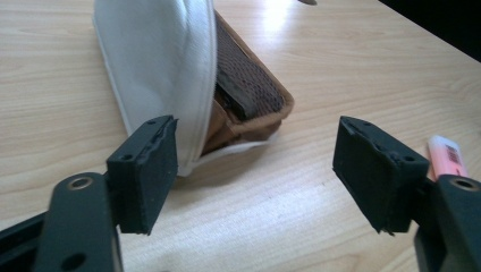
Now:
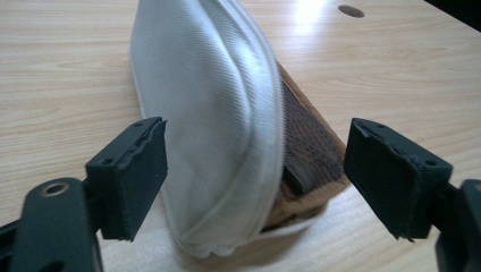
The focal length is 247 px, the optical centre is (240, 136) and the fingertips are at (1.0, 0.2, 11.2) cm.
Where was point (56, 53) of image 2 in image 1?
[16, 20]
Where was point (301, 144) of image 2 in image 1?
[244, 80]
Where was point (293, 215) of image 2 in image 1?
[238, 135]
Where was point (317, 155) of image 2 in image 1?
[258, 90]
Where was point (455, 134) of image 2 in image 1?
[385, 96]
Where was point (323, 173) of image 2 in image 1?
[264, 105]
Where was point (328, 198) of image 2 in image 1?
[268, 123]
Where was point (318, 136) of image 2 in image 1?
[261, 78]
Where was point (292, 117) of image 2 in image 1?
[237, 61]
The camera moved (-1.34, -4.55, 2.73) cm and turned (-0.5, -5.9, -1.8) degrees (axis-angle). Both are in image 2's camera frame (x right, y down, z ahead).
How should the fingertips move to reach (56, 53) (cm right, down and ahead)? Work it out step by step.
Match in image 1: (16, 20)
Lens distortion: small
Corrected for the turn = (16, 20) rotated by (0.5, 5.9, 1.8) degrees = (61, 21)
Disparity in y = 21 - 53 = -32 px
Pixels from centre = 21 - 136 = -115 px
Depth = (focal length × move down - pixels from centre × move ahead) / disparity = (247 × (-4.55) - (-115) × 2.73) / (-32) = (-1123.85 - (-313.95)) / (-32) = -809.9 / (-32) = 25.3 cm
Right of the camera ≈ -19.1 cm
Down from the camera ≈ -8.5 cm
From the fingertips = (right, down, depth) - fingertips = (-19.1, -8.5, 25.3) - (1.0, 0.2, 11.2) = (-20.1, -8.7, 14.1) cm
Is that point where the fingertips would close? no
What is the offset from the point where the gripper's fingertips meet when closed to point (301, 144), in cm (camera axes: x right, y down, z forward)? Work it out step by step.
Match in image 1: (244, 80)
Lens distortion: small
Corrected for the turn = (244, 80) rotated by (0.5, 5.9, 1.8) degrees = (271, 78)
Disparity in y = 78 - 144 = -66 px
Pixels from centre = 78 - 136 = -58 px
Depth = (focal length × move down - pixels from centre × move ahead) / disparity = (247 × (-4.55) - (-58) × 2.73) / (-66) = (-1123.85 - (-158.34)) / (-66) = -965.51 / (-66) = 14.6 cm
Right of the camera = (x - centre x) × depth / focal length = (301 - 240) × 14.6 / 247 = 3.6 cm
Down from the camera = (y - centre y) × depth / focal length = (144 - 136) × 14.6 / 247 = 0.5 cm
From the fingertips = (right, down, depth) - fingertips = (3.6, 0.5, 14.6) - (1.0, 0.2, 11.2) = (2.6, 0.3, 3.4) cm
Is that point where the fingertips would close? no
